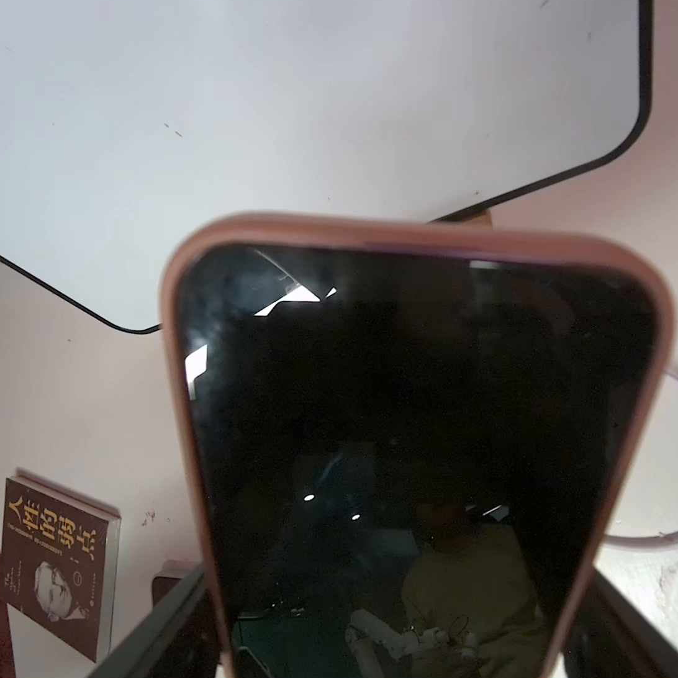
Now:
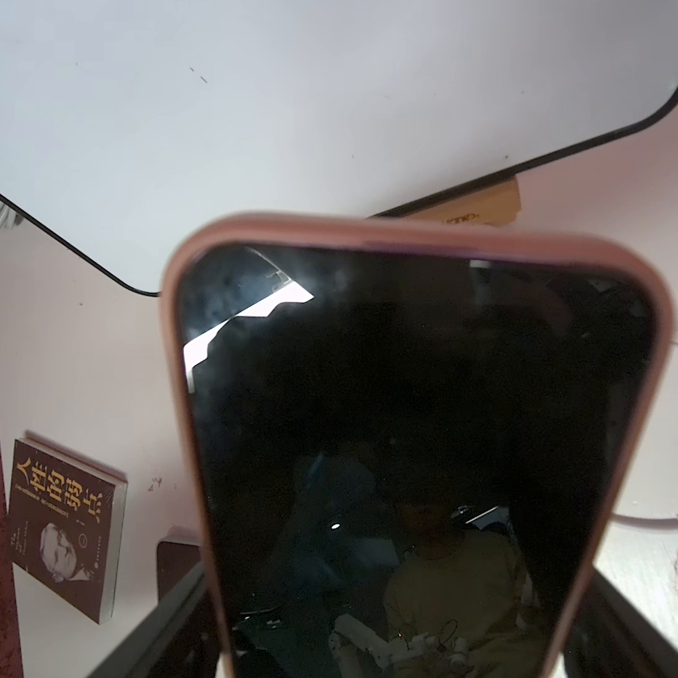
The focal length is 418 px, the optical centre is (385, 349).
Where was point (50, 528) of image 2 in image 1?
[44, 566]
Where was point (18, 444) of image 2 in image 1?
[10, 482]
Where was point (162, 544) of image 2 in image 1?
[157, 579]
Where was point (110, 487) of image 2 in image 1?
[103, 523]
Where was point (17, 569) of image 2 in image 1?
[11, 609]
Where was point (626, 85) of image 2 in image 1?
[587, 126]
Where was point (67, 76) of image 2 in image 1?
[45, 136]
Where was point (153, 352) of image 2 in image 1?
[142, 387]
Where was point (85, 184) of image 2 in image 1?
[68, 233]
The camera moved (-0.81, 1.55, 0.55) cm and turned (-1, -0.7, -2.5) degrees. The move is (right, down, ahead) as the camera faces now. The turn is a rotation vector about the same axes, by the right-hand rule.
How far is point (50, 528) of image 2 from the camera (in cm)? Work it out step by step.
Match in image 1: (44, 566)
Lens distortion: small, but non-square pixels can throw off triangulation
Depth ≈ 50.1 cm
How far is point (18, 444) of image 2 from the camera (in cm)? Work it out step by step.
Match in image 1: (10, 482)
Lens distortion: small, but non-square pixels can throw off triangulation
Depth ≈ 53.7 cm
